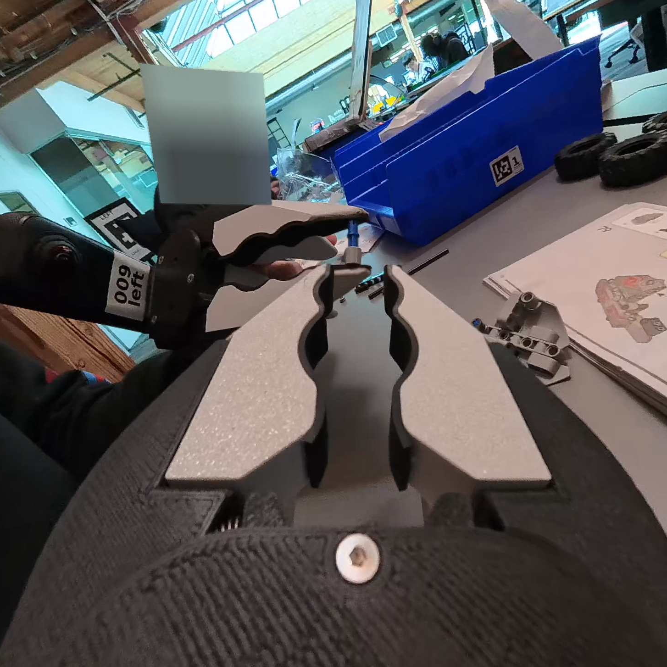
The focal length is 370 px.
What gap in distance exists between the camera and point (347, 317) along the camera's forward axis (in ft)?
1.23

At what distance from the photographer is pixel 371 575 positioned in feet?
0.17

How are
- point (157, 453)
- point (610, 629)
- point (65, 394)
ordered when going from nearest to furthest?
1. point (610, 629)
2. point (157, 453)
3. point (65, 394)

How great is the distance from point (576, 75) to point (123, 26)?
5414 mm

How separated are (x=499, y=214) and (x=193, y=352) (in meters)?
0.33

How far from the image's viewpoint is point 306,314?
104 millimetres

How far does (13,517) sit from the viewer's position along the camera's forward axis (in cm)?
24.5

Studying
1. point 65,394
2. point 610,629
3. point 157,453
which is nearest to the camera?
point 610,629

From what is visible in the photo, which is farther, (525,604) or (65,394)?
(65,394)

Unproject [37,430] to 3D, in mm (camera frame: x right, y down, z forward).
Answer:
(-246, 78, 339)

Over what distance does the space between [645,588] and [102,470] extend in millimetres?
85

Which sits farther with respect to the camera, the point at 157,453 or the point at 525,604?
the point at 157,453

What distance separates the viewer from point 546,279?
248 mm

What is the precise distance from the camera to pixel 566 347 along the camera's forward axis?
0.19 m

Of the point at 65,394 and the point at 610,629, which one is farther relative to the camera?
the point at 65,394

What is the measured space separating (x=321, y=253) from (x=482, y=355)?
15.6 cm

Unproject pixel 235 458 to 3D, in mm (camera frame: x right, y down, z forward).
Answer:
(-17, 22, 70)

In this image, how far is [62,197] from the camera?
15.219 feet

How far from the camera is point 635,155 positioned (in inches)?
10.62

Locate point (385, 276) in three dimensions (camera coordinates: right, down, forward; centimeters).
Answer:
(1.9, -2.1, 13.1)

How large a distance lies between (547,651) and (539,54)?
62.0 centimetres

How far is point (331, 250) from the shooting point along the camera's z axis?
226 mm

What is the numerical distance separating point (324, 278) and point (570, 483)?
0.276ft
